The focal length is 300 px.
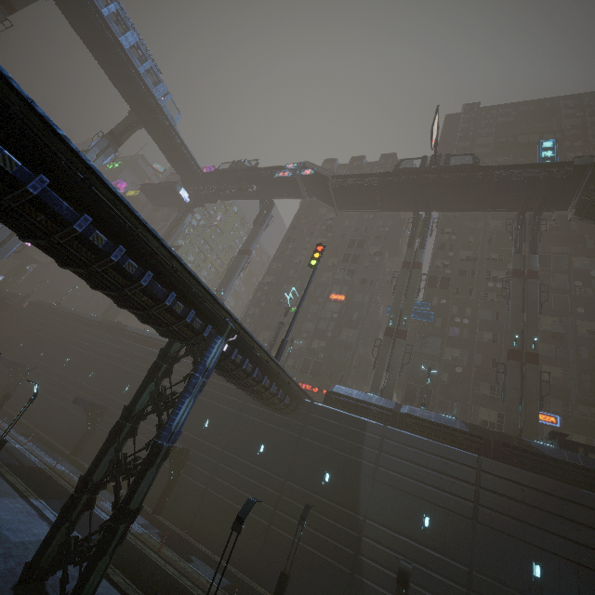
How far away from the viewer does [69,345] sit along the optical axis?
129 feet

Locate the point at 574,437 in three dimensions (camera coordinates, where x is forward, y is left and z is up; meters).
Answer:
(26.77, -24.88, -12.59)

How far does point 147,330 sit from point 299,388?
84.9ft

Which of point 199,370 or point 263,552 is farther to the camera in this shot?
point 263,552

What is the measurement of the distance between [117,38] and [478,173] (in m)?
45.5

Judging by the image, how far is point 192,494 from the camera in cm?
2362

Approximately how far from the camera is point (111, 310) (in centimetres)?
4669

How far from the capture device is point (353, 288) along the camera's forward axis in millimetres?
43812

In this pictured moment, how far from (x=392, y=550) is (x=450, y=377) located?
62.7 ft

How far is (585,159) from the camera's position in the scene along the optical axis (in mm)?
27609

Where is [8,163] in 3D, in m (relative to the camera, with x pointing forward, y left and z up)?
(7.26, 7.05, 3.28)

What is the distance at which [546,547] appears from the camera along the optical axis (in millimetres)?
16094

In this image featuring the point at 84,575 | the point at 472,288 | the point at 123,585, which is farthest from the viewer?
the point at 472,288

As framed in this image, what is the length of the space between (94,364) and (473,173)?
48159 mm

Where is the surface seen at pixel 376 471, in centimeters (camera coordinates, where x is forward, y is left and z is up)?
(2050, -548, -1201)

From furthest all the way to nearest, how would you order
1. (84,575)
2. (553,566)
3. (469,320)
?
1. (469,320)
2. (553,566)
3. (84,575)

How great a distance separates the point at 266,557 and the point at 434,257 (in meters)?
37.1

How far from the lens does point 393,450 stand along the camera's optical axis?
2088cm

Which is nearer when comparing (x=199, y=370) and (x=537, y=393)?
(x=199, y=370)

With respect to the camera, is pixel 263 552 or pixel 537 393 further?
pixel 537 393

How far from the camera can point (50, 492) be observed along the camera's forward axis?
19.4 metres

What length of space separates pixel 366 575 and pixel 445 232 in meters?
39.4

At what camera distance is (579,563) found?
50.6 feet
